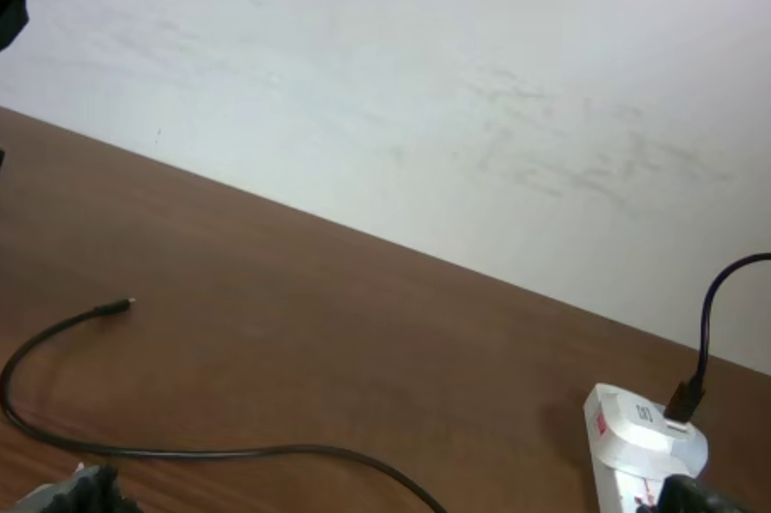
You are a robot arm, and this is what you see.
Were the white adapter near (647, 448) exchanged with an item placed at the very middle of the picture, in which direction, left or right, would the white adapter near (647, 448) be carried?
Left.
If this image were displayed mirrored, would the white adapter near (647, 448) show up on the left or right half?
Left.
